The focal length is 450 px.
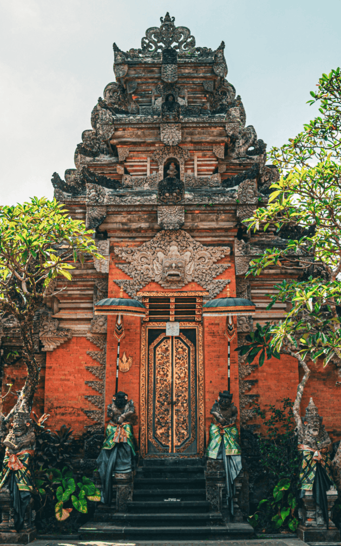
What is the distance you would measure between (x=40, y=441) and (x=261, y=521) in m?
4.74

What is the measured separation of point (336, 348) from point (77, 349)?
19.1 feet

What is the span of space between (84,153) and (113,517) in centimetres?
912

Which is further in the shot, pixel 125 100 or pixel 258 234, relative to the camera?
pixel 125 100

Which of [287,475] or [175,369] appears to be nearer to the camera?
[287,475]

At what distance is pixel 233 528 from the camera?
8042mm

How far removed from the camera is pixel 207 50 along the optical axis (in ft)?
45.4

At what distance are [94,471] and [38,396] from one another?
2497 mm

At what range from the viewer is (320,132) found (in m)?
9.44

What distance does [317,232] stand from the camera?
33.3 feet

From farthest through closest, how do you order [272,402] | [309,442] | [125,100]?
[125,100]
[272,402]
[309,442]

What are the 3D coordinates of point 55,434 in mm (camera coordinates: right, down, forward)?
(-2467, 3459, 9596)

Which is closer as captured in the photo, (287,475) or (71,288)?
(287,475)

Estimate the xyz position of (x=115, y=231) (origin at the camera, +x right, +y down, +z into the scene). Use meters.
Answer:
(-1.34, -1.01, 10.80)

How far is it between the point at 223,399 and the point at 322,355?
2.88 m

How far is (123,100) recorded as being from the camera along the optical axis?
14.0m

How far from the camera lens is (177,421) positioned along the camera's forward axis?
10.0 m

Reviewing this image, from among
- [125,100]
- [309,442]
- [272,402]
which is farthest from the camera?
[125,100]

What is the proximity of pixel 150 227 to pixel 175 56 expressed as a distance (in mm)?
5751

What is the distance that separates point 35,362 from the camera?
9.22 metres

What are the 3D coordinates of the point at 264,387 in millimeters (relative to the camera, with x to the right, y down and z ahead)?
(2174, 2628, 10299)

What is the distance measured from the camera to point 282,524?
864 centimetres

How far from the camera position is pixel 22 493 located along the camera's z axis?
324 inches
